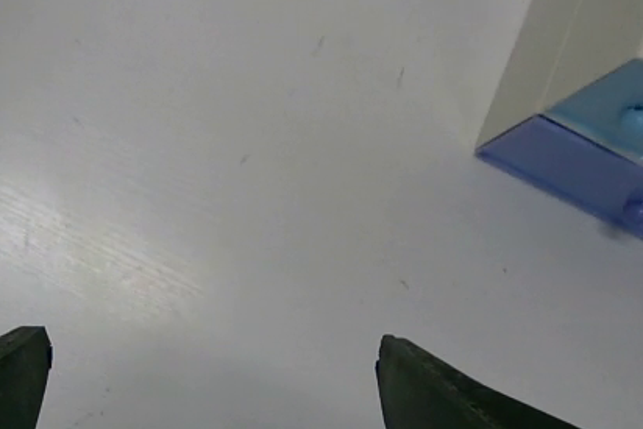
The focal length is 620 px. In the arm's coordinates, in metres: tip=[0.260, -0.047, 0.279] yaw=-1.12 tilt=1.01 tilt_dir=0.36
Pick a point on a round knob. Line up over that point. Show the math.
Round knob: at (637, 117)
Spot straight below the gripper: (166, 350)
Gap right in the image ≈ 0.245 m
Gap up in the image ≈ 0.128 m
Image right, in the arm's axes = (cos(yaw), sin(yaw)) = (cos(-1.12), sin(-1.12)) = (0.436, -0.900)
Image up, in the arm's axes = (-sin(yaw), cos(yaw)) = (0.900, 0.436)
Move = gap right · image right + gap up · image up = 0.245 · (0.436, -0.900) + 0.128 · (0.900, 0.436) = (0.222, -0.165) m
New position = tip + move = (0.260, -0.047) + (0.222, -0.165) = (0.482, -0.212) m
Length of the move = √(0.222² + (-0.165)²) = 0.277 m
Already lined up (within 0.02 m)? 0.277 ≥ 0.02, so no
